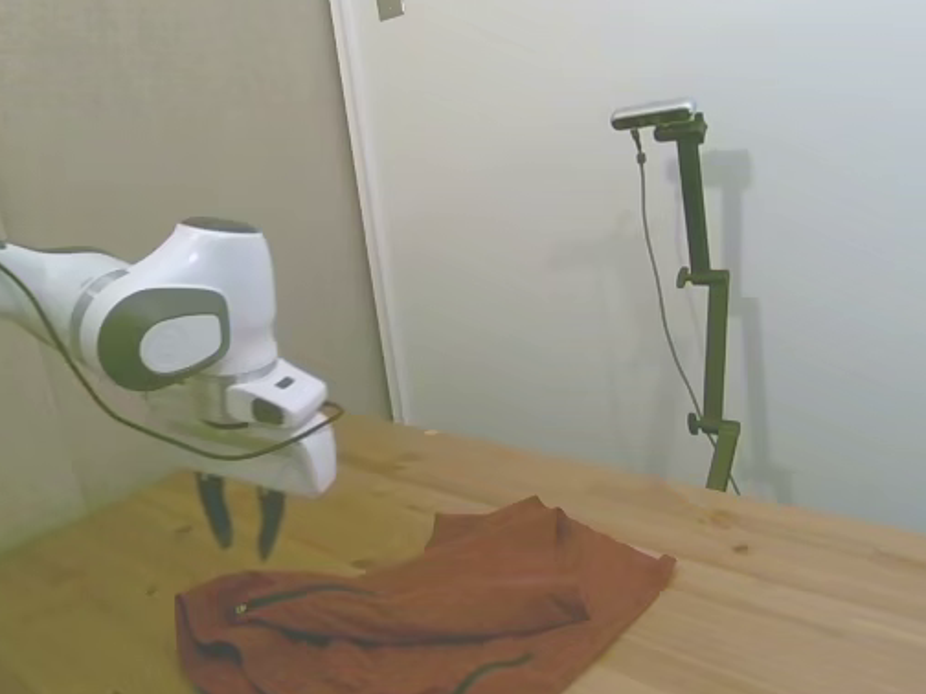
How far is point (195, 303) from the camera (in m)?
0.565
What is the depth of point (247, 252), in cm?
60.5
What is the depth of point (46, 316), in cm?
59.1
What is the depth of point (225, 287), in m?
0.598
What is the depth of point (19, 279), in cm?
58.4
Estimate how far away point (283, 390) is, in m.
0.643
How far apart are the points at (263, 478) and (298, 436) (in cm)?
7.5
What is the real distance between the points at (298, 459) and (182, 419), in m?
0.130
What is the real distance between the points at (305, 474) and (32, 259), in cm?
29.4
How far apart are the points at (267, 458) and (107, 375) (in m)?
0.178
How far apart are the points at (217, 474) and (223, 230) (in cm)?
25.9
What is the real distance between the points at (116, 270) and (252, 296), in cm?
10.8
